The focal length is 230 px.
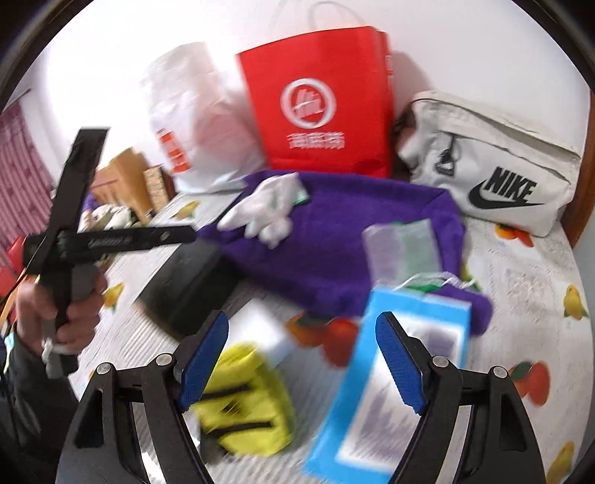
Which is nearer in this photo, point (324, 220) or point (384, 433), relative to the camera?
point (384, 433)

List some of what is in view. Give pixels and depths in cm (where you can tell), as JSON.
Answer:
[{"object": "gloves", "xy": [268, 212], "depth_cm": 31.7}, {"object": "light blue box", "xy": [386, 376]}]

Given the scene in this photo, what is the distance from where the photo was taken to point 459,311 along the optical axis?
0.487 ft

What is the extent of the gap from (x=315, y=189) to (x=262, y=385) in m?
0.32

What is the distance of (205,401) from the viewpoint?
12.9 centimetres

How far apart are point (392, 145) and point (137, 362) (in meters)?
0.51

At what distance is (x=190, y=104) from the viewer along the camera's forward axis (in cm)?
30.0

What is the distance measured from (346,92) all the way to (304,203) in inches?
7.54

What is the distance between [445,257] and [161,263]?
0.43m

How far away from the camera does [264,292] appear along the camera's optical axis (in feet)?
0.89

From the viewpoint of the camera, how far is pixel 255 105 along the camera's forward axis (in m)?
0.34

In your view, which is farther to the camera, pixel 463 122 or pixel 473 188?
pixel 473 188

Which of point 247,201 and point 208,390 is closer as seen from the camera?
point 208,390

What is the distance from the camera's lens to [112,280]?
348 millimetres

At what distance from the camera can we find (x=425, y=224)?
26.2 cm

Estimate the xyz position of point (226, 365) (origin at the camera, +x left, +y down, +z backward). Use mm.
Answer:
(48, 71, -128)

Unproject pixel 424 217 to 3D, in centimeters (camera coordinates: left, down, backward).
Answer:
(-17.5, -5.0, -29.4)

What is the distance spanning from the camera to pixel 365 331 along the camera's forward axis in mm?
160
